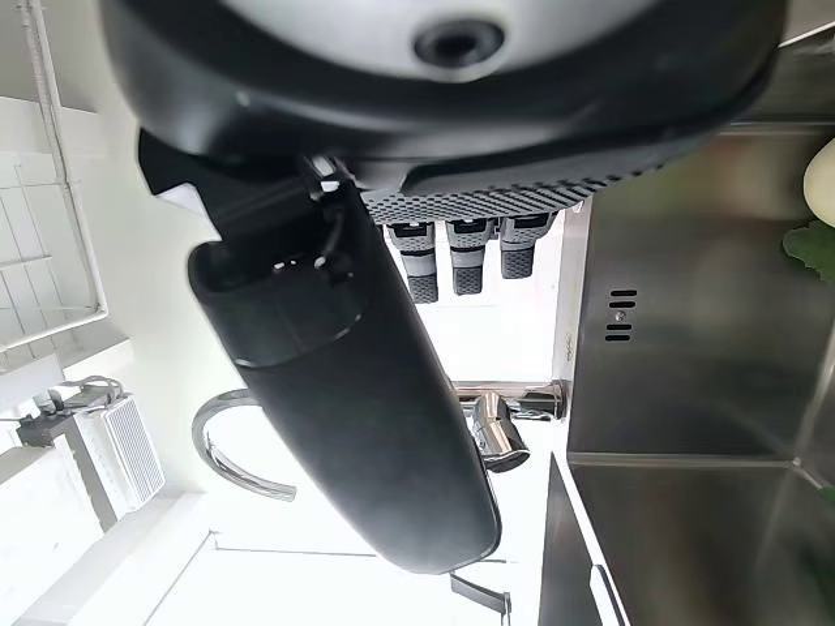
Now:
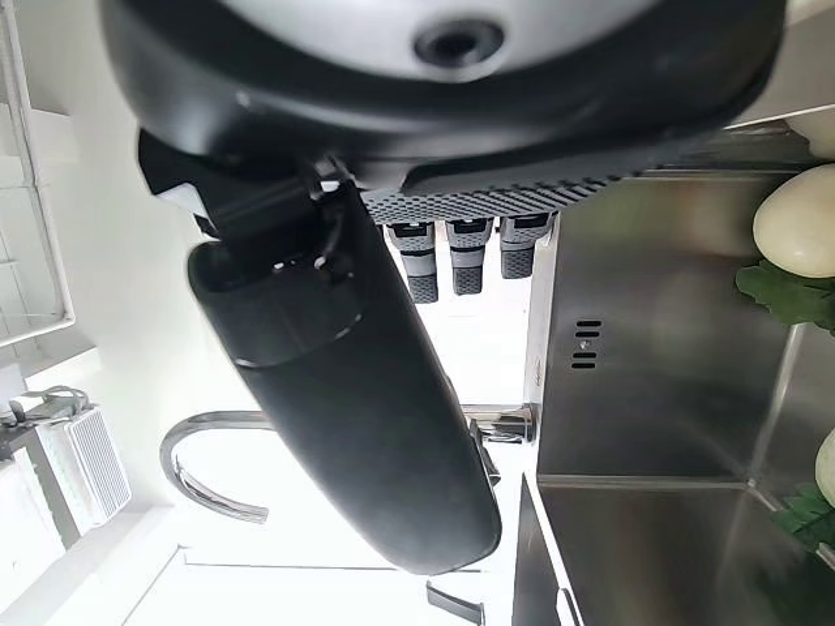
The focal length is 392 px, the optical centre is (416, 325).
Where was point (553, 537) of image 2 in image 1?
[587, 516]
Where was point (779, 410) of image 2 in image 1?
[826, 386]
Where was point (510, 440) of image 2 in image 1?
[538, 417]
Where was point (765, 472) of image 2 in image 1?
[811, 451]
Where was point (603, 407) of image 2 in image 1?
[638, 382]
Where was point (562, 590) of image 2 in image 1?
[597, 566]
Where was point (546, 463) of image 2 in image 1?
[576, 441]
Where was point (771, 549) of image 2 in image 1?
[816, 529]
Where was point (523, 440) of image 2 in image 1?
[552, 417]
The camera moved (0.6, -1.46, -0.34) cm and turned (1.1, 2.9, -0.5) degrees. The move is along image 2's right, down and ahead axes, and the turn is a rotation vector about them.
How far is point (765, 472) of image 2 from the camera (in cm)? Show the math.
Same point in image 1: (811, 451)
Lens distortion: small
Without the rotation = (811, 451) rotated by (-1.1, -2.9, 0.5) degrees = (774, 456)
Shift in y = 456 − 472 = -16 px
Pixels from centre = 456 − 325 = 131 px
Depth = (focal length × move down − pixels from centre × move ahead) / shift = (392 × (-1.46) − 131 × (-0.34)) / (-16) = (-572.32 − (-44.54)) / (-16) = -527.78 / (-16) = 33.0 cm
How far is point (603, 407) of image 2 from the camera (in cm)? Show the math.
Same point in image 1: (638, 382)
Lens distortion: small
Without the rotation = (638, 382) rotated by (-1.1, -2.9, 0.5) degrees = (613, 390)
Shift in y = 390 − 407 = -17 px
Pixels from centre = 390 − 325 = 65 px
Depth = (focal length × move down − pixels from centre × move ahead) / shift = (392 × (-1.46) − 65 × (-0.34)) / (-17) = (-572.32 − (-22.1)) / (-17) = -550.22 / (-17) = 32.4 cm
